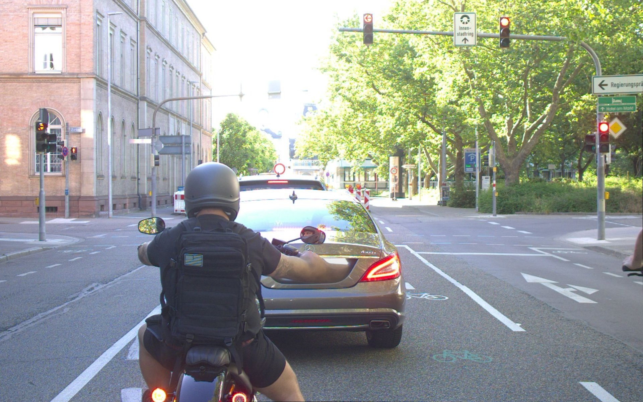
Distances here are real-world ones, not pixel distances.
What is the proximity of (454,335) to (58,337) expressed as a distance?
3.97m

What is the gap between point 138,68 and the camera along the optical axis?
57739 mm

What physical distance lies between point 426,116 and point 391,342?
66.4m

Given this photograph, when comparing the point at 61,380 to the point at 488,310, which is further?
the point at 488,310

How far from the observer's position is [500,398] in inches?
322

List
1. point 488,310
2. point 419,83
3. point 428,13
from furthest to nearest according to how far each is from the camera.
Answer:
point 419,83 → point 428,13 → point 488,310

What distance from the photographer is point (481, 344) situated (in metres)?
10.8

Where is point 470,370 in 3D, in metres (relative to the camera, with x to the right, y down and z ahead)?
(1.24, 1.42, 9.42)

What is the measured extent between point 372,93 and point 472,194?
36.4ft

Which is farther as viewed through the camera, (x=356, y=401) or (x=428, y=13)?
(x=428, y=13)

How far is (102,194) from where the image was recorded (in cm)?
4830

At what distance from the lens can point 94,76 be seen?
158 feet

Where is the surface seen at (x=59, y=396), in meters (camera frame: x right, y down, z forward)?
(-1.88, 1.43, 8.31)

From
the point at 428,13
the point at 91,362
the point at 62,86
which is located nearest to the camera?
the point at 91,362

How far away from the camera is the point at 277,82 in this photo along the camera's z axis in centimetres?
5181

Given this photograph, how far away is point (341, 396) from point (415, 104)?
6460 cm

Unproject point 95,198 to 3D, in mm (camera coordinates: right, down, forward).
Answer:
(-9436, 57, 48296)

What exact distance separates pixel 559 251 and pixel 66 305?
1470 cm

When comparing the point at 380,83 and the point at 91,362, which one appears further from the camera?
the point at 380,83

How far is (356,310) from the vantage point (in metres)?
9.27

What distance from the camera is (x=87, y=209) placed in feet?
158

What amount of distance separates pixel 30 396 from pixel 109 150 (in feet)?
141

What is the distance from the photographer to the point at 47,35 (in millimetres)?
48511
